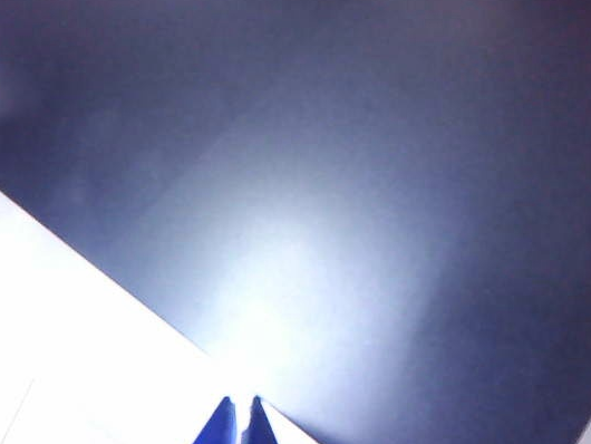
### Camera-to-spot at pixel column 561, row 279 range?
0.092 m

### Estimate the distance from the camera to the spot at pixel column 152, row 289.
0.122 m

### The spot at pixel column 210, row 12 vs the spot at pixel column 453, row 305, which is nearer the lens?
The spot at pixel column 453, row 305

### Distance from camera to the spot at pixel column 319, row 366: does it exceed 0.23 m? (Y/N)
N

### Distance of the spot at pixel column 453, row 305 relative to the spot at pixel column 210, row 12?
0.096 m

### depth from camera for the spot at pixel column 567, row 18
0.101 m

